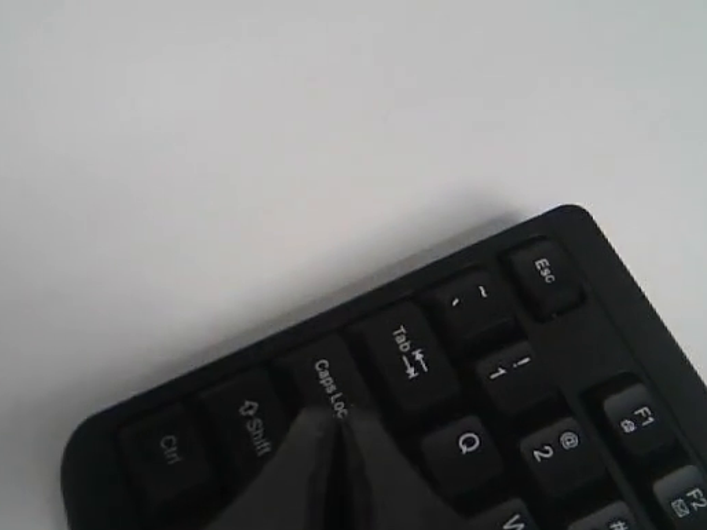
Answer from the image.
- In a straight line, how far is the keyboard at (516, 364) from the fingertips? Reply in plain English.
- Distance from the fingertips to the keyboard: 0.055 m.
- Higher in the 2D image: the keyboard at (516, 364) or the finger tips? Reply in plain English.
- The keyboard at (516, 364) is higher in the 2D image.
